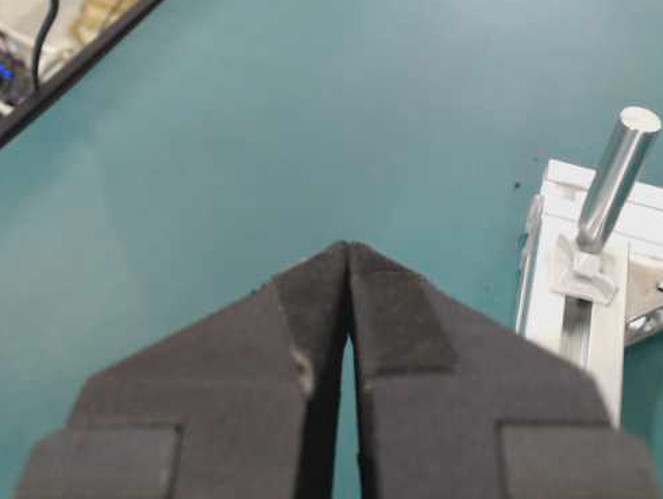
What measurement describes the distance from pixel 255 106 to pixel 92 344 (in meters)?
0.12

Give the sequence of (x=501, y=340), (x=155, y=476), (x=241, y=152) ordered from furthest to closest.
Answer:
(x=241, y=152) > (x=501, y=340) > (x=155, y=476)

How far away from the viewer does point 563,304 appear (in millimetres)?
260

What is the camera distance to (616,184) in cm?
25.1

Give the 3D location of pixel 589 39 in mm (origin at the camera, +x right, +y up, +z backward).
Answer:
(121, 98, -407)

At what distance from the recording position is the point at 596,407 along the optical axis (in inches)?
3.17

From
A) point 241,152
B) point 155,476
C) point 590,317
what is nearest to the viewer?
point 155,476

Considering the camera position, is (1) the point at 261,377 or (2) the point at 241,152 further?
(2) the point at 241,152

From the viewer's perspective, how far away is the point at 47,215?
0.30m

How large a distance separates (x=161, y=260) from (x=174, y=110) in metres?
0.08

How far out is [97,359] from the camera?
0.27 m

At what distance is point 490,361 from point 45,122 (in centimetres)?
27.8

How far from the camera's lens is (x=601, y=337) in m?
0.25

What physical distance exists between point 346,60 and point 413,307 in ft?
0.93

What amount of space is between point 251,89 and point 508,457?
29.8cm

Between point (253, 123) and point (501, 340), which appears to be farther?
point (253, 123)

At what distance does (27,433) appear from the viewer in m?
0.25

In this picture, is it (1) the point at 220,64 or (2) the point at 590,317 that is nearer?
(2) the point at 590,317

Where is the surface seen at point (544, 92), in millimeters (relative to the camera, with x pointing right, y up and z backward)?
(92, 68, -377)

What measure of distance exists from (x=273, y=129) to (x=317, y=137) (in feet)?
0.06

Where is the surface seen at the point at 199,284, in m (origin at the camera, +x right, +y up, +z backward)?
(-0.043, -0.012, -0.290)

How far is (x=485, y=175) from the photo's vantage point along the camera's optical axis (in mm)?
339

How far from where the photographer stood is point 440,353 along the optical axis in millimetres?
92
